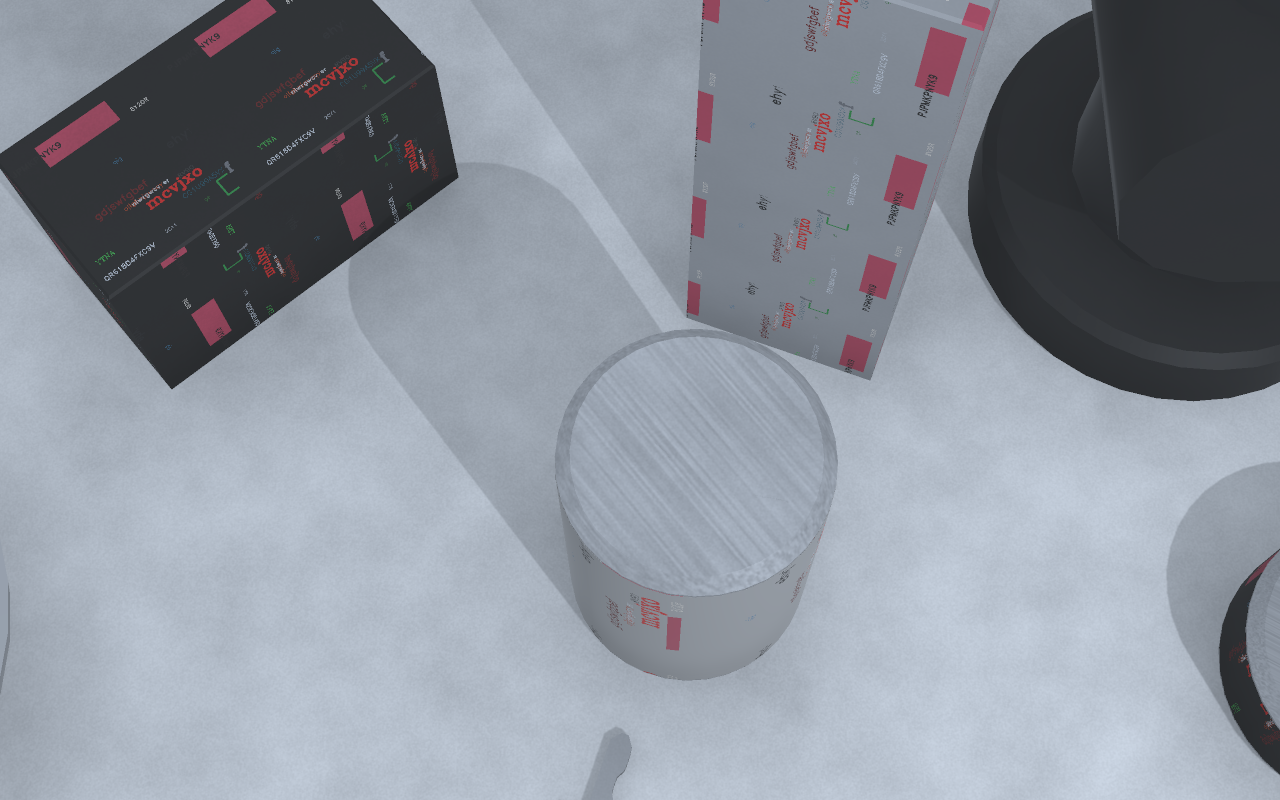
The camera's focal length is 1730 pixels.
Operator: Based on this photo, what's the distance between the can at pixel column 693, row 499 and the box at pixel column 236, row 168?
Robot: About 0.183m.
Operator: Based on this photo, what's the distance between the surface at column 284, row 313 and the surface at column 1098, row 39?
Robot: About 0.277m.
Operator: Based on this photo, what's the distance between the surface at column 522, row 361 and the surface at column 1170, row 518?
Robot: About 0.217m.
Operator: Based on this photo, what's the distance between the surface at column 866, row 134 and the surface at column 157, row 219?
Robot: About 0.216m.
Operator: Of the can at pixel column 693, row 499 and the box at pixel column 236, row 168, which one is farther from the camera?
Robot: The farther one is the box.
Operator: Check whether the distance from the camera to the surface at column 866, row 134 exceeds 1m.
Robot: no
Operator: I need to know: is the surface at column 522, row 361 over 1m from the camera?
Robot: no
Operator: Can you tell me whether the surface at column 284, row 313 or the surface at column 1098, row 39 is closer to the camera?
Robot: The surface at column 1098, row 39, I think.
